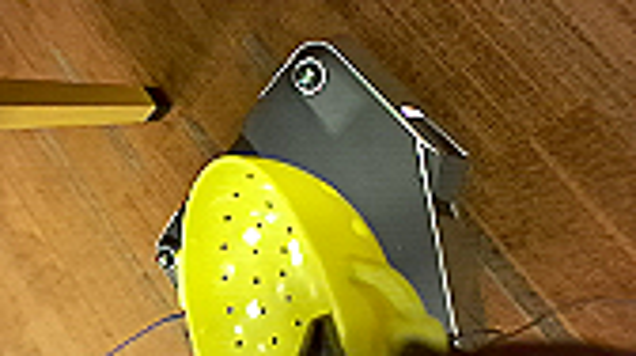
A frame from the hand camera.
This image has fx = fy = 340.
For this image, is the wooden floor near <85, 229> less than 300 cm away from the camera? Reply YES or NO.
YES
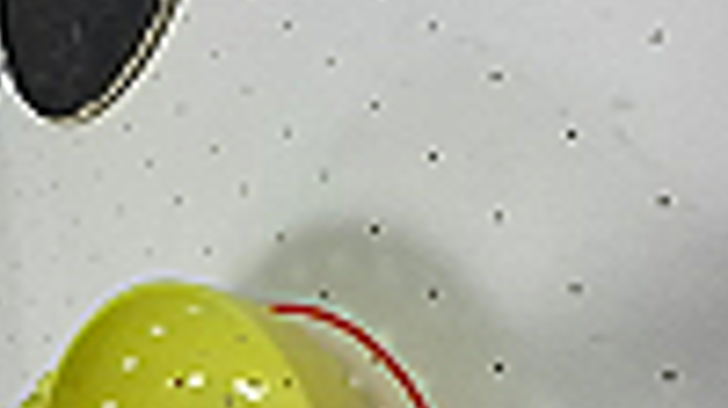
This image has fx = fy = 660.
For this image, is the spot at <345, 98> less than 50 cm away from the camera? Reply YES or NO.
YES
